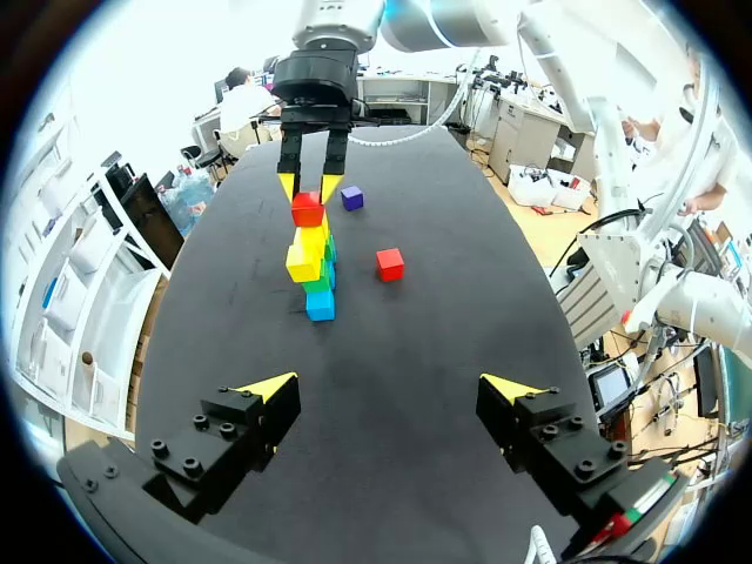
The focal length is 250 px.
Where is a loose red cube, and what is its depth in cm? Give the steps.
Pixel: (390, 264)
Opposite edges: (388, 250), (393, 281)
Size in pixels = √((393 - 388)² + (281 - 250)²) = 31 px
True size ≈ 4.3 cm
Distance = focal length · true size / size in pixels = 250 · 4.3 / 31 = 34.7 cm
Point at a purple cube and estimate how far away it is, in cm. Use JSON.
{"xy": [350, 197], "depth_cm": 41.0}
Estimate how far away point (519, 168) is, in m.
1.68
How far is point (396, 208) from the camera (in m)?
0.44
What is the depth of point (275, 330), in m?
0.30
